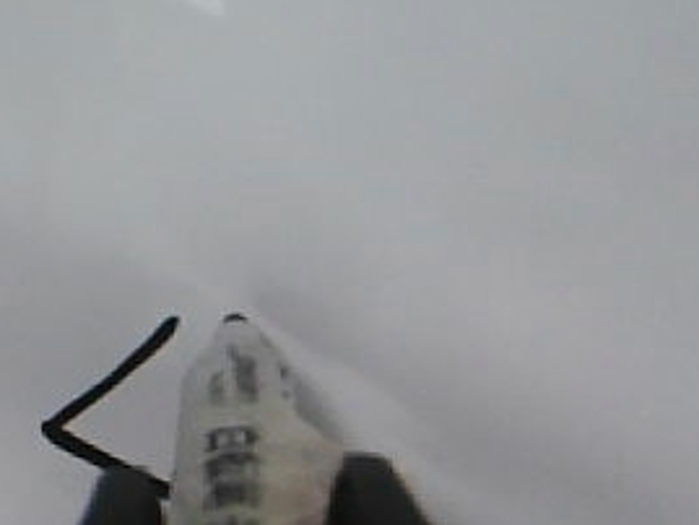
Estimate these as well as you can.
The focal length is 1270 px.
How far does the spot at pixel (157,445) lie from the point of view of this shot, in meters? 0.223 meters or so.
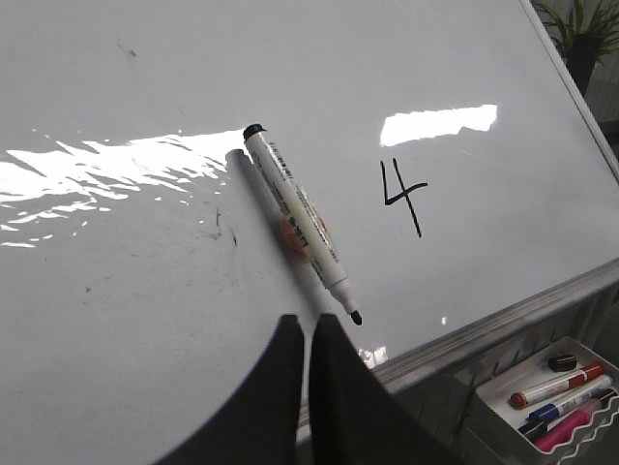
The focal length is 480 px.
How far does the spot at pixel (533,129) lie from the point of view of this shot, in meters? 0.476 meters or so.
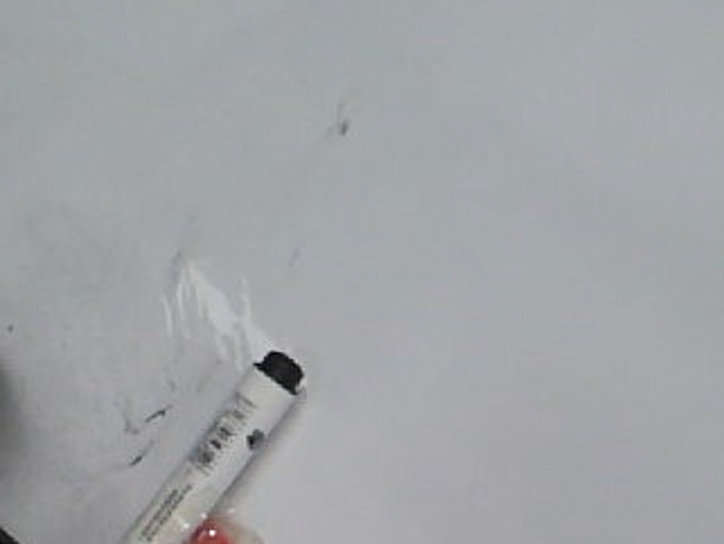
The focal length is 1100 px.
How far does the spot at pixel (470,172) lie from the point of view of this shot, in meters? 0.335 meters or so.
